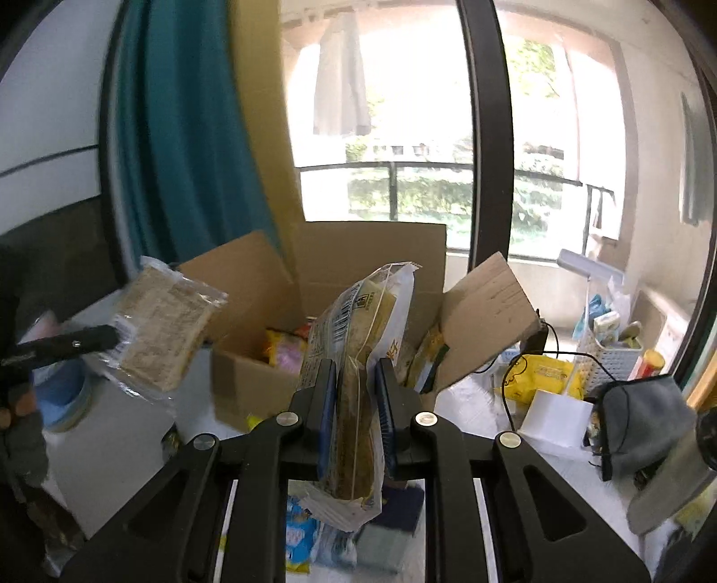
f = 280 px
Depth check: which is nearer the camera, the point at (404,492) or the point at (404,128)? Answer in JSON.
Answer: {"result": "point at (404,492)"}
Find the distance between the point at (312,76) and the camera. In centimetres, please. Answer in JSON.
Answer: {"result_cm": 122.7}
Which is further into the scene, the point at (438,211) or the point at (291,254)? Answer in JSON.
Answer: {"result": "point at (438,211)"}
